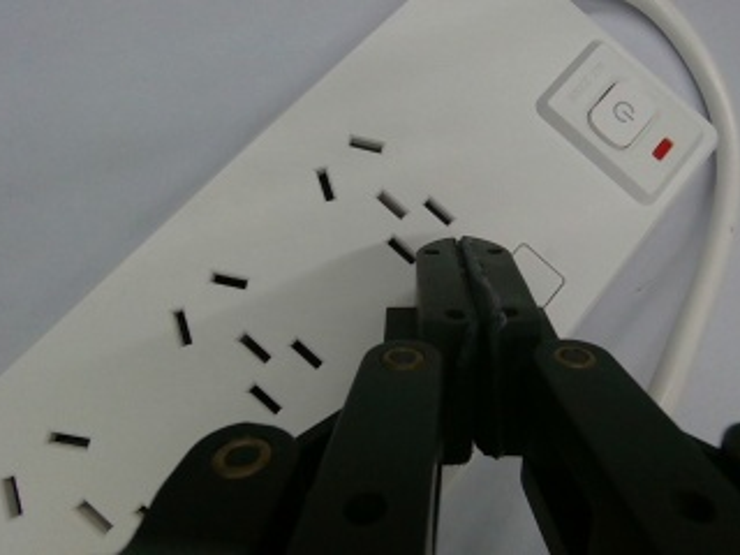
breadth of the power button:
13 millimeters.
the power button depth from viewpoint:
127 millimeters.
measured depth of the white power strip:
123 millimeters.
